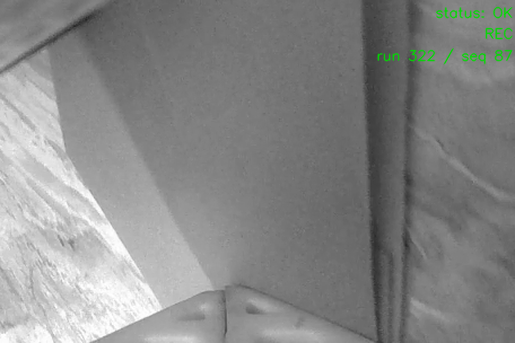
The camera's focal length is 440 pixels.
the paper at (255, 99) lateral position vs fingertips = Right: 0.005 meters.
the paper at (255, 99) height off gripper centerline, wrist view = Up: 0.046 meters.
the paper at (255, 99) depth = 0.076 meters.
